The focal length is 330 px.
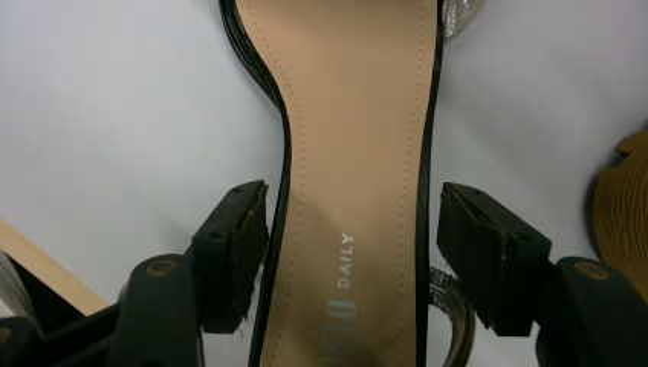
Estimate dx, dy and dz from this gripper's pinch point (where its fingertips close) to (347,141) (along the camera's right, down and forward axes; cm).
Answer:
(-0.1, -2.1, 0.1)

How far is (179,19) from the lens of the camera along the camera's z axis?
0.443 feet

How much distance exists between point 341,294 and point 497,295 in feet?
0.146

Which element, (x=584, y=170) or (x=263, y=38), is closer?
(x=263, y=38)

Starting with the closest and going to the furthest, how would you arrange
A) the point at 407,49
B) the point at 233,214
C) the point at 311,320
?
the point at 233,214
the point at 311,320
the point at 407,49

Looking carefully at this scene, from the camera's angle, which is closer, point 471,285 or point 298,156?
point 471,285

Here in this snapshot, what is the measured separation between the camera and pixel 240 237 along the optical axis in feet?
0.242

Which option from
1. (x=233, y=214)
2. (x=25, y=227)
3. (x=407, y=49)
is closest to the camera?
(x=233, y=214)

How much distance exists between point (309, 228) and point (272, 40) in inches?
2.67

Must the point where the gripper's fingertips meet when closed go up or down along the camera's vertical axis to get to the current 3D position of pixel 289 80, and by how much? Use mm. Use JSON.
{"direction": "up", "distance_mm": 42}

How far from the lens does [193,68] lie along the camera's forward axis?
0.137m

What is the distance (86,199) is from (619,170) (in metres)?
0.219

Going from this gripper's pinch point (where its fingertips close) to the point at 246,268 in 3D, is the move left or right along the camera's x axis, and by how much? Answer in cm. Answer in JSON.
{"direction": "left", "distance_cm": 2.7}

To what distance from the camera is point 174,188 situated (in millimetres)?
141

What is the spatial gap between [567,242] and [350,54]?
12.4 cm

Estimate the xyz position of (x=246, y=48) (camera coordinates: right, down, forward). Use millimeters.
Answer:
(-28, -49, 121)

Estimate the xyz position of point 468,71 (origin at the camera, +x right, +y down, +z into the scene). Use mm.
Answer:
(61, -47, 138)

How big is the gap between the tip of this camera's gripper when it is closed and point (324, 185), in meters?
0.011

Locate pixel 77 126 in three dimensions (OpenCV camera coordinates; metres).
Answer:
(-0.103, -0.024, 0.138)

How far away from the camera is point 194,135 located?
0.139 meters

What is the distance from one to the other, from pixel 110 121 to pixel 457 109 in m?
0.146

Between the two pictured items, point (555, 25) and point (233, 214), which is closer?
point (233, 214)

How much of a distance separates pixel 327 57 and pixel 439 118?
0.179ft

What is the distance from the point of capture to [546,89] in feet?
0.457

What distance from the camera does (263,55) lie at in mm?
116

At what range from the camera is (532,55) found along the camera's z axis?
13.8cm

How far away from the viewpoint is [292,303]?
10.0 cm
